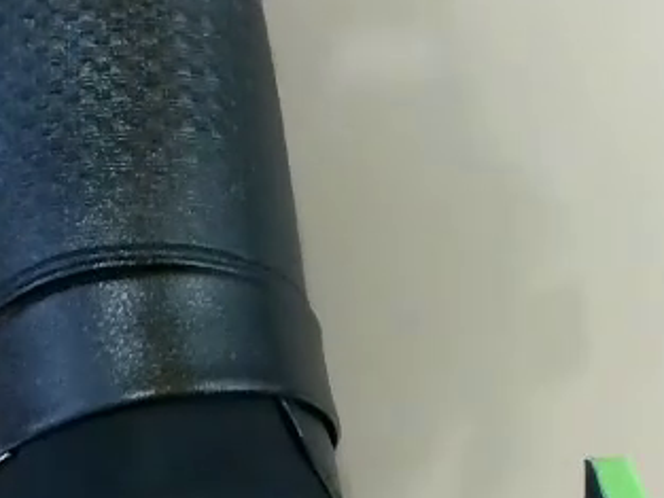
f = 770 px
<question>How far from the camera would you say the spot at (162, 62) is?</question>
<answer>13.4 centimetres</answer>
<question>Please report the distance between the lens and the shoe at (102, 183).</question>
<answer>12.6 centimetres</answer>
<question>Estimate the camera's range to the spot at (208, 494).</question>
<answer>11.0 centimetres</answer>
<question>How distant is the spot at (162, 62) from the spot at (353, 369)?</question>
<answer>11.2 centimetres</answer>
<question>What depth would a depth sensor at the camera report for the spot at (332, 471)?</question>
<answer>13.2 centimetres</answer>
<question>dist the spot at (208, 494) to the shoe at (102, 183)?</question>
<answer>5.4 centimetres</answer>
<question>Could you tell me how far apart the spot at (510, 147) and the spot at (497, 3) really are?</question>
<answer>4.0 centimetres</answer>
